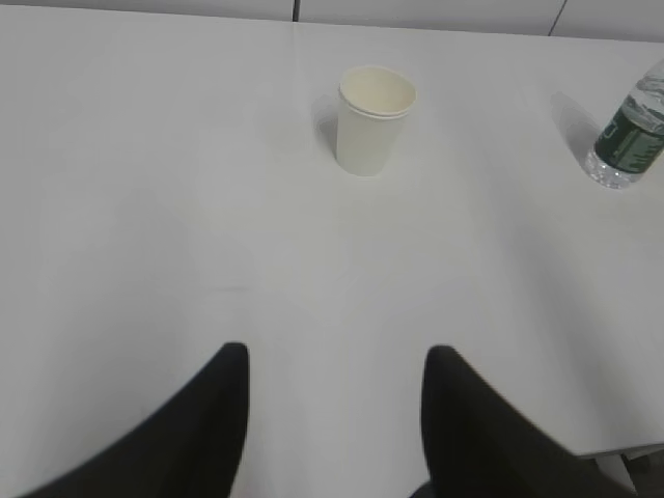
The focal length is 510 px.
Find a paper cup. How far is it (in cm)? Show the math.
Location: (379, 98)
Edge pixels: (342, 166), (387, 69)
Apparent size = √((387 − 342)² + (166 − 69)²) = 107 px
Physical size ≈ 9.9 cm
Distance from the camera = focal length × physical size ÷ apparent size = 510 × 9.9 ÷ 107 = 47.2 cm
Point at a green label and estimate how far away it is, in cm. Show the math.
Location: (628, 147)
Edge pixels: (615, 167), (640, 127)
Apparent size = √((640 − 615)² + (167 − 127)²) = 47 px
Physical size ≈ 4.6 cm
Distance from the camera = focal length × physical size ÷ apparent size = 510 × 4.6 ÷ 47 = 49.9 cm
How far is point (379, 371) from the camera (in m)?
0.375
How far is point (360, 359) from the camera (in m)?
0.380
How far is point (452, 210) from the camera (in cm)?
49.2
